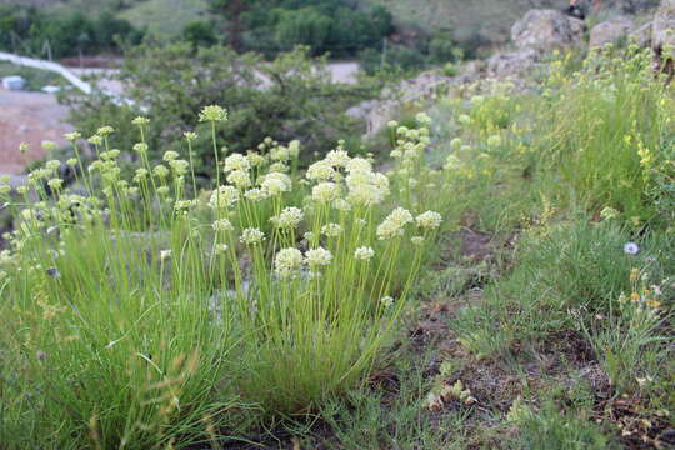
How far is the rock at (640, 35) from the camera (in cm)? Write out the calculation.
Edge pixels: (644, 23), (644, 46)
Actual span ≈ 28.0 cm
Span in the image = 46 − 23 = 23 px
Focal length ≈ 570 px
Distance = focal length × actual span ÷ span in the image = 570 × 28.0 ÷ 23 = 693.9 cm
